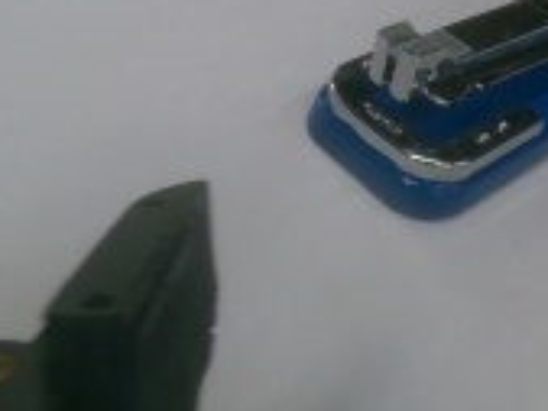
[request] Depth to pixel (241, 166), please. I need it in inches.
[reply] 7.8 inches
[request] Is pixel (504, 14) in excess of 5 inches from the lens? Write 1 for yes and 0 for no.
[reply] 1
[request] Quick one: pixel (462, 309) nearer the lens than pixel (228, 21)? Write 1 for yes and 0 for no.
[reply] 1
[request] Distance from camera: which is greater, pixel (144, 92) or pixel (536, 296)?
[reply] Pixel (144, 92)
[request] Give the depth of pixel (4, 4) relative to the camera. I need it in inches.
[reply] 9.6 inches
